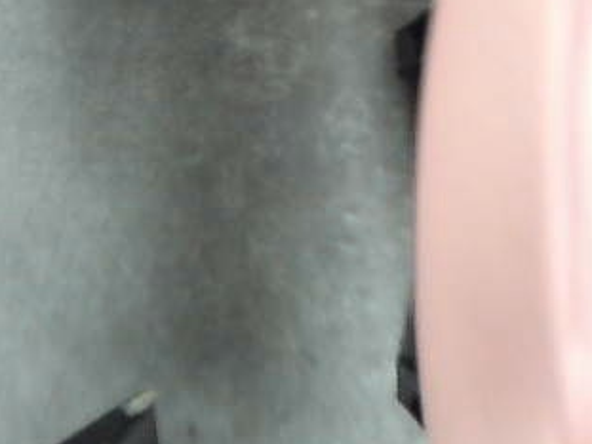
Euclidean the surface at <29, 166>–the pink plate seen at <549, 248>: 18.9 centimetres
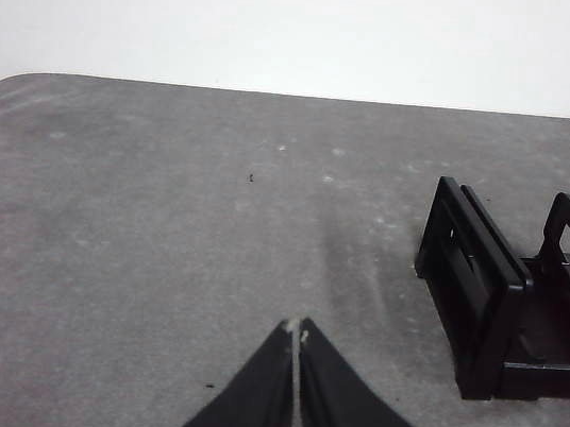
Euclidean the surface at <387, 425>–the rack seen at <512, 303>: 17.8 centimetres
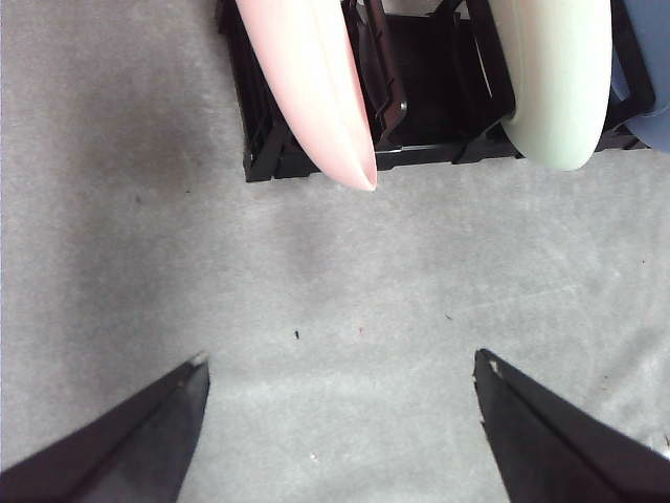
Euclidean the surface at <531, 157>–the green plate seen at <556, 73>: 8.7 centimetres
